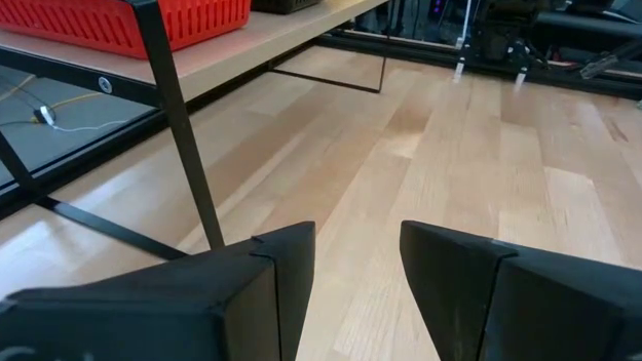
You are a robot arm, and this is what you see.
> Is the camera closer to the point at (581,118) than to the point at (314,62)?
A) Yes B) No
A)
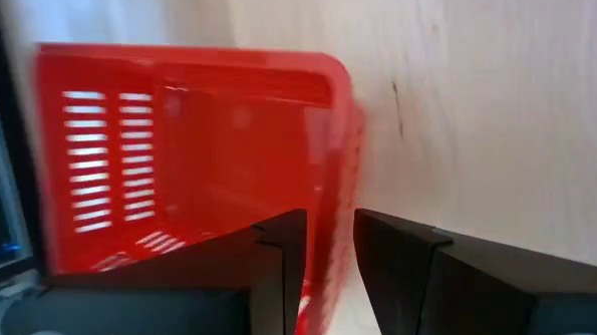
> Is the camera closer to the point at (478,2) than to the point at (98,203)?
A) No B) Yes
B)
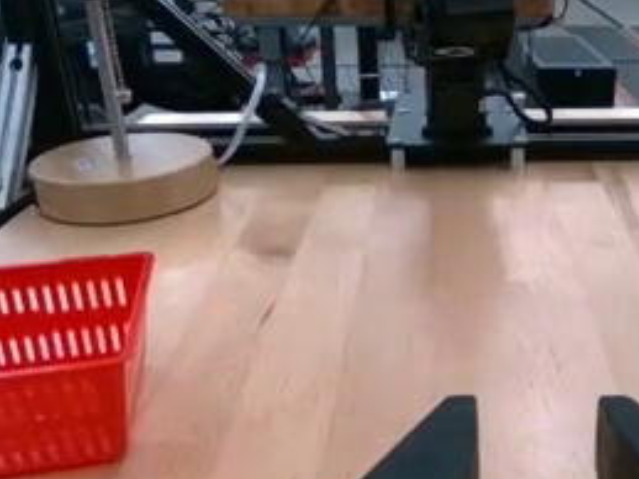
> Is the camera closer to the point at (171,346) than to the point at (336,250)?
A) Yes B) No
A)
